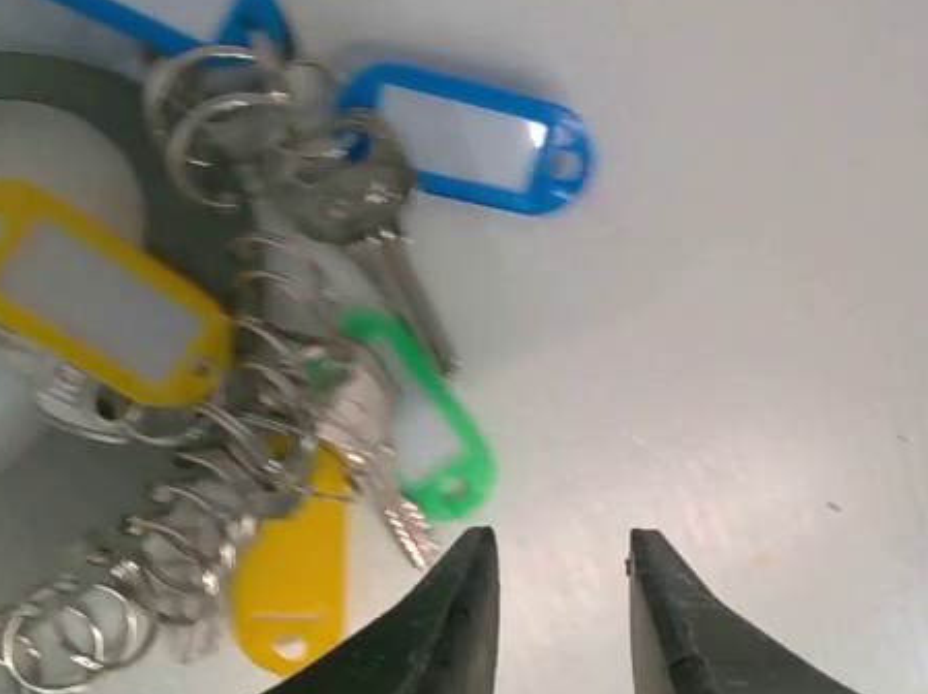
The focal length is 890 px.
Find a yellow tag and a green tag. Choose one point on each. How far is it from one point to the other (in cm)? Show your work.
Yellow tag: pixel (52, 275), depth ≈ 14.6 cm
Green tag: pixel (447, 488), depth ≈ 18.7 cm
Gap across the image ≈ 7.0 cm
Depth gap = 18.7 − 14.6 = 4.1 cm
Straight-line distance = √(gap across the image² + depth gap²) = √(7.0² + 4.1²) = 8.1 cm
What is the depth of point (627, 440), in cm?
19.6
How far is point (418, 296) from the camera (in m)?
0.174
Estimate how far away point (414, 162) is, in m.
0.167
